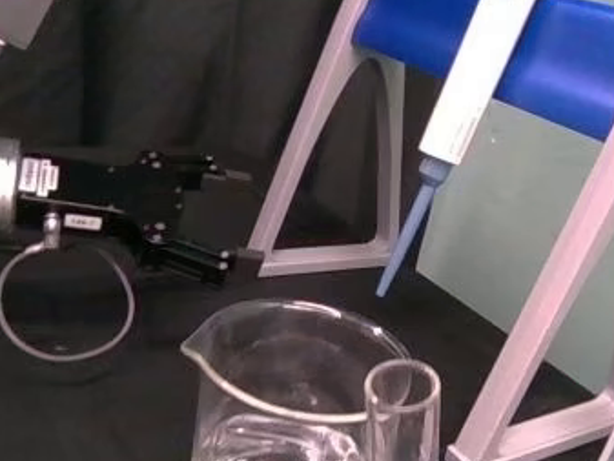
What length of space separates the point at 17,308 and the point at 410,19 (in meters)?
0.35

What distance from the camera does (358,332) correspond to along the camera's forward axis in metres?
0.34

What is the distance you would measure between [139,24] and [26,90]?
5.79 inches

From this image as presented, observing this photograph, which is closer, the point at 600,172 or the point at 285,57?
the point at 600,172

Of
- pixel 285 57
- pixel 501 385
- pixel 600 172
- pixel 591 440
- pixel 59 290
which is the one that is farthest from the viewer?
pixel 285 57

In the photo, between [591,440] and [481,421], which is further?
[591,440]

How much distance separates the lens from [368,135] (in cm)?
98.5

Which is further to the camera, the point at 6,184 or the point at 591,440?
the point at 591,440

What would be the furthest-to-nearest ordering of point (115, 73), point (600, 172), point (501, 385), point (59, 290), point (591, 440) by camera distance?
point (115, 73), point (59, 290), point (591, 440), point (501, 385), point (600, 172)

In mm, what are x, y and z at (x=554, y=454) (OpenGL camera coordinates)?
(164, -148, -458)

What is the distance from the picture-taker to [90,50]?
2.726 feet

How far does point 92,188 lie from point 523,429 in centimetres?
31.5

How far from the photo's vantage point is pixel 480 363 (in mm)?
558

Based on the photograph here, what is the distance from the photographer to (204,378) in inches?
11.07

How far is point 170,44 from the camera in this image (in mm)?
869

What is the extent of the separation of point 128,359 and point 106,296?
8.4cm

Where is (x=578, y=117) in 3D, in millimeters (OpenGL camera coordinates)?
(152, 62, -408)

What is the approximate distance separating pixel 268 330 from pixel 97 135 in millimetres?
604

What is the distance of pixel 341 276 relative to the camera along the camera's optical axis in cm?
66.3

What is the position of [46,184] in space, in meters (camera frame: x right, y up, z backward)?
(-0.152, 0.026, -0.427)

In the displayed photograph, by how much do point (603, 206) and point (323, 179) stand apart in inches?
25.60

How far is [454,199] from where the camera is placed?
1037 millimetres

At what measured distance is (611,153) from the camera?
1.236 ft
